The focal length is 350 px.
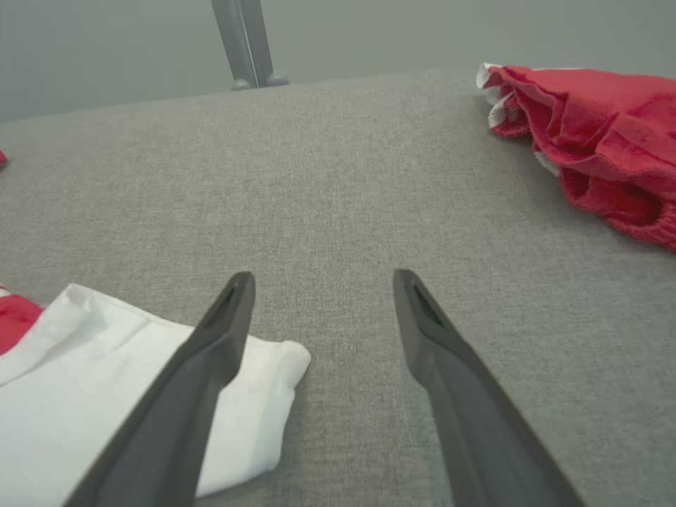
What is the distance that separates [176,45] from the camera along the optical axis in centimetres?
54.7

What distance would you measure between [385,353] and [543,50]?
26.00 inches

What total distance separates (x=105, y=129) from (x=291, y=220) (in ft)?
0.710

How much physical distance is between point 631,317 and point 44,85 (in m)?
0.844

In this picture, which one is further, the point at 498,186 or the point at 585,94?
the point at 498,186

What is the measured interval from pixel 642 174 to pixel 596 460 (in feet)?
0.390

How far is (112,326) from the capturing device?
0.141 m

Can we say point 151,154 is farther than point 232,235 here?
Yes

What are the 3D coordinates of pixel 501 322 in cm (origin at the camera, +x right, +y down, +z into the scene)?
(7.2, 3.1, 15.8)

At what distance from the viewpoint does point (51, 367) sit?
0.126m

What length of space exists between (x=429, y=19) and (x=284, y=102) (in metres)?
0.399

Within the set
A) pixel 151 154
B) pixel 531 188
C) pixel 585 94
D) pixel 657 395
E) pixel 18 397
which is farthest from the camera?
pixel 151 154

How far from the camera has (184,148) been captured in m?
0.254

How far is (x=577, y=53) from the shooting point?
591mm

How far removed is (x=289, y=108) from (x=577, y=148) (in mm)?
204

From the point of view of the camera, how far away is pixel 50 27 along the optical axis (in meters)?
0.503

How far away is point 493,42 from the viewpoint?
0.580 metres

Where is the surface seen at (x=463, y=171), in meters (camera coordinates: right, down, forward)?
(0.078, -0.051, 0.221)

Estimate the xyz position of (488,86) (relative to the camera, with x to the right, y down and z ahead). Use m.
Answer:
(0.106, -0.118, 0.252)

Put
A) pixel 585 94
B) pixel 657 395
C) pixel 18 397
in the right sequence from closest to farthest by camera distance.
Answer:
pixel 18 397 < pixel 657 395 < pixel 585 94

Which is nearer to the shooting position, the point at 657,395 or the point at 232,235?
the point at 657,395

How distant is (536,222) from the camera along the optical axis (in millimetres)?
193

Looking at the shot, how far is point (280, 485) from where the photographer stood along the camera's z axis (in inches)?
4.85
